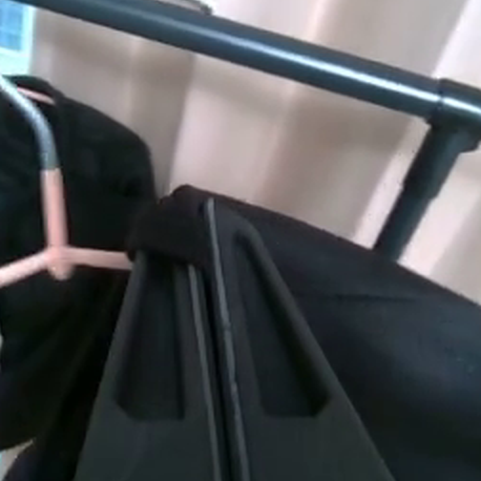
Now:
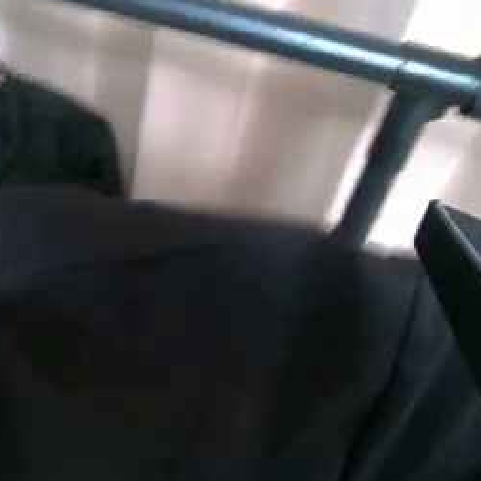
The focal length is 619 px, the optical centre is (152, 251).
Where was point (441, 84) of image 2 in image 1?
[477, 120]
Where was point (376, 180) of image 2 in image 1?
[410, 207]
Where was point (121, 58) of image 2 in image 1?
[159, 81]
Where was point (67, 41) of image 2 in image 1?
[110, 64]
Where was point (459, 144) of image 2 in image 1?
out of view
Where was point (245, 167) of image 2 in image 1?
[274, 189]
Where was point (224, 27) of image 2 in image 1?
[273, 60]
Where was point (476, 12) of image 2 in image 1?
out of view
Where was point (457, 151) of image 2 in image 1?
out of view
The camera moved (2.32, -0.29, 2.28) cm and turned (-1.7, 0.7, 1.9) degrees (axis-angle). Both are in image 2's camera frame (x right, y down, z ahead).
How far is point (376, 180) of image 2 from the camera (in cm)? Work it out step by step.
Match in image 1: (410, 207)
Lens distortion: small
Without the rotation = (410, 207) rotated by (1.7, -0.7, -1.9) degrees = (400, 180)
Shift in x = 400 - 376 = 24 px
Pixels from centre = 400 - 152 = 248 px
Depth = (focal length * move right - pixels from centre * move ahead) / shift = (619 * 2.32 - 248 * 2.28) / 24 = (1436.08 - 565.44) / 24 = 870.64 / 24 = 36.3 cm
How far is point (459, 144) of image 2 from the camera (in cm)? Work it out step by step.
Match in image 1: out of view, so can't triangulate
Depth ≈ 52.8 cm
